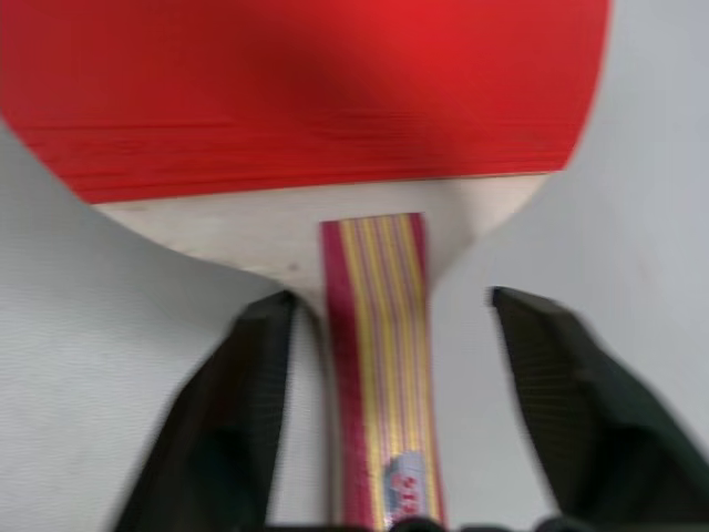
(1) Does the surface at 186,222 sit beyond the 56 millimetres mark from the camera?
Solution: Yes
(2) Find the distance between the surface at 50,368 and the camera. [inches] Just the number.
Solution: 3.5
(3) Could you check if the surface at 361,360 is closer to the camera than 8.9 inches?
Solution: Yes
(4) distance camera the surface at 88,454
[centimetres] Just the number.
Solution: 9.3
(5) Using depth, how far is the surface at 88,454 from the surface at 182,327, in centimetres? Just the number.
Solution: 3.3
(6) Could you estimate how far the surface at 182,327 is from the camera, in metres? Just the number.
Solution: 0.101
